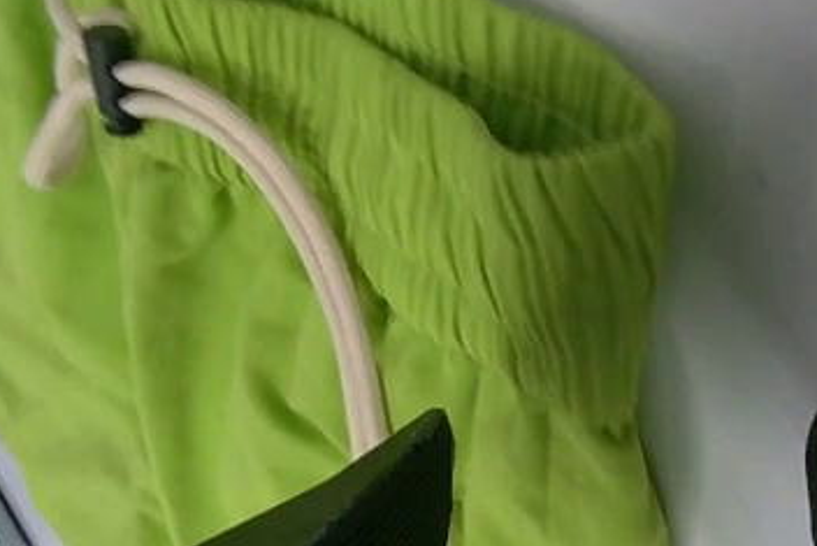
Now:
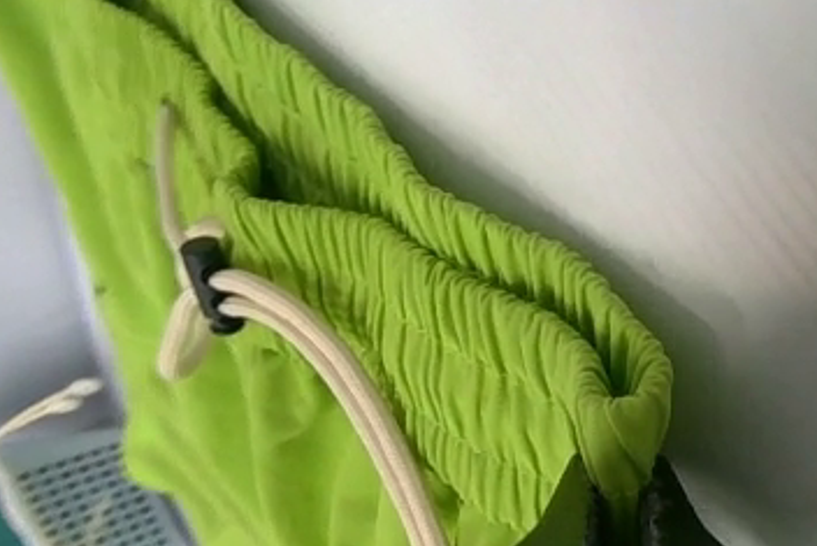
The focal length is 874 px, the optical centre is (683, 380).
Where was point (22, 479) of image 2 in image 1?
out of view
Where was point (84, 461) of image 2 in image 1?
out of view
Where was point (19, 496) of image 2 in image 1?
out of view
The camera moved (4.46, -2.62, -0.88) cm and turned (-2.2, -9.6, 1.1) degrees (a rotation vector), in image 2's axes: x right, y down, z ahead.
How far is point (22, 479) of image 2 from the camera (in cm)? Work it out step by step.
Match in image 1: out of view, so can't triangulate
Estimated depth ≈ 76.8 cm
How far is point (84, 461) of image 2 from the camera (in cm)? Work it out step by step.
Match in image 1: out of view, so can't triangulate
Estimated depth ≈ 80.9 cm
